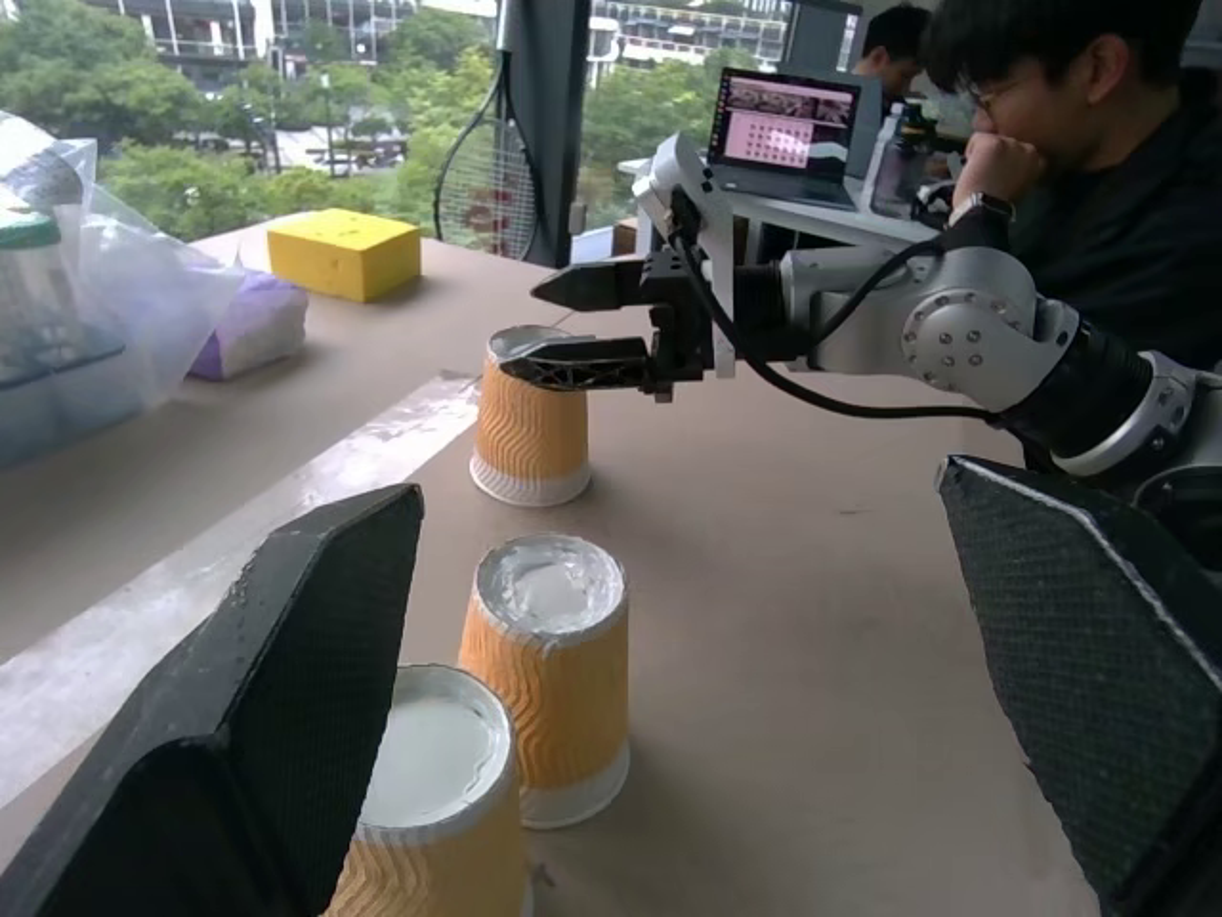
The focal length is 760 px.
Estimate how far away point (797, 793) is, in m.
0.291
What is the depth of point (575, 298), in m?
0.397
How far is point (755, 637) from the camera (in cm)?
36.2
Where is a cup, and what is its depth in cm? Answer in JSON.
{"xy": [545, 635], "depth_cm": 23.7}
